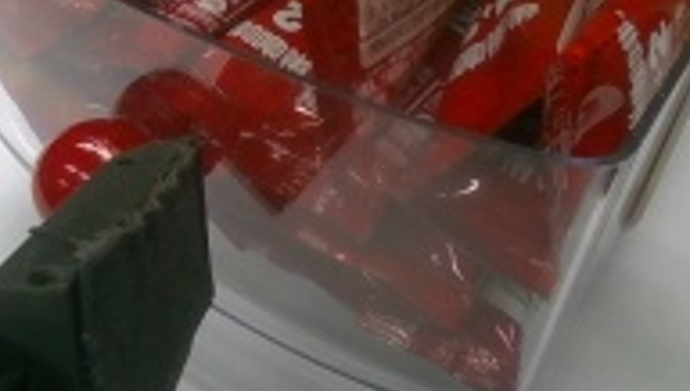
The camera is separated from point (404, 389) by 14.6 cm.
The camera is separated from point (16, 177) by 18.2 cm.
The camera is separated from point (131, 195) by 8.1 cm.
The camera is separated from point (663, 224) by 17.8 cm.
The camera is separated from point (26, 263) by 6.9 cm.
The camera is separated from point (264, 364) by 15.4 cm.
